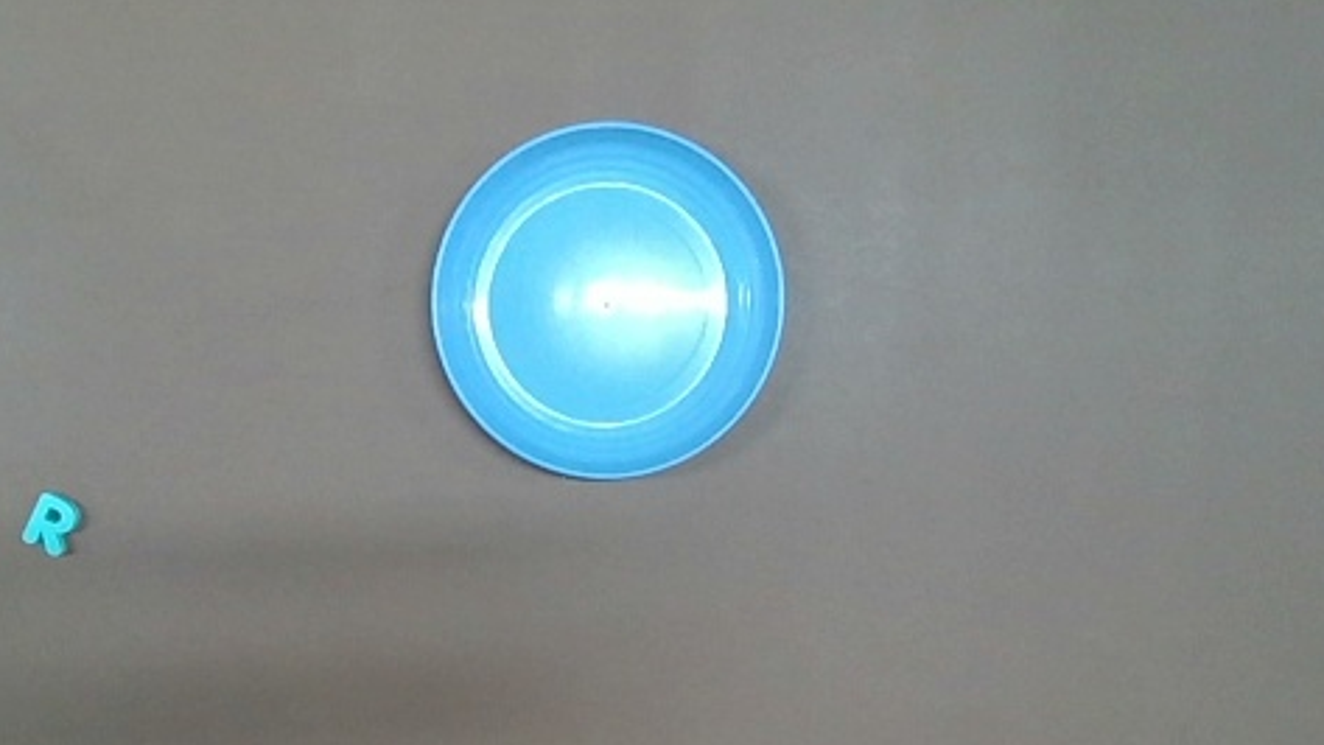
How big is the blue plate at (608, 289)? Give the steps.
Physical span ≈ 19.6 cm
Edges: (607, 124), (607, 477)
Span in the image = 477 - 124 = 353 px
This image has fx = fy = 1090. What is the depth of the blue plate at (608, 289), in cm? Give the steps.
Depth = focal length × physical span / span in the image = 1090 × 19.6 / 353 = 60.5 cm
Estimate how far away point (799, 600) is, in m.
0.65
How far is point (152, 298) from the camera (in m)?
0.64
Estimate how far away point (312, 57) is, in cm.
62.0
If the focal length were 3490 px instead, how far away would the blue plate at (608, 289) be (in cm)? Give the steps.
Depth = focal length × physical span / span in the image = 3490 × 19.6 / 353 = 193.8 cm
